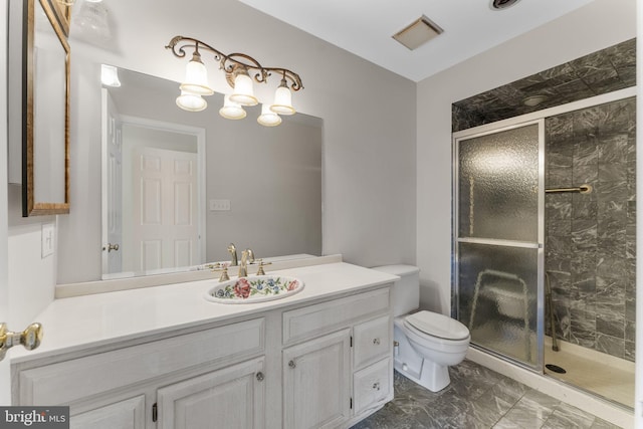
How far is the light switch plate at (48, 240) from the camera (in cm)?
104.6
